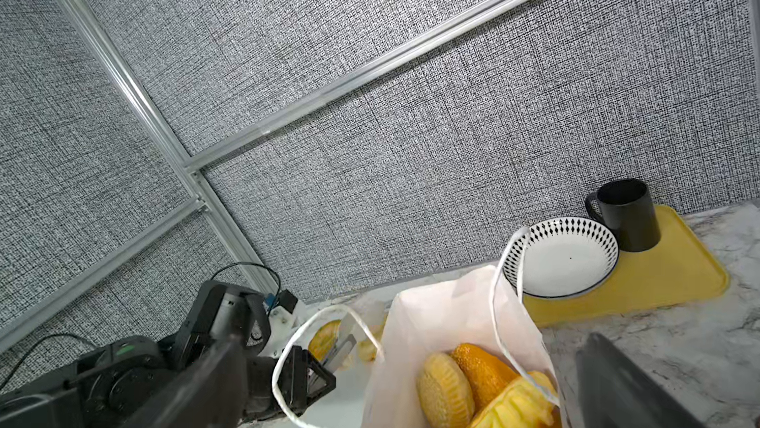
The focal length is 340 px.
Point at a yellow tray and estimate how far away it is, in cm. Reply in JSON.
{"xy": [670, 275], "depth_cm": 55.5}
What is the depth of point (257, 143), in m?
0.865
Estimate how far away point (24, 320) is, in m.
0.602
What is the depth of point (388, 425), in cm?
32.2
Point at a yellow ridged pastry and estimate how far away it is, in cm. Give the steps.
Location: (446, 400)
Edge pixels: (421, 406), (467, 382)
Apparent size = √((467 − 421)² + (406 − 382)²) = 52 px
Real size ≈ 5.4 cm
Depth = focal length × real size / apparent size = 340 × 5.4 / 52 = 35.3 cm
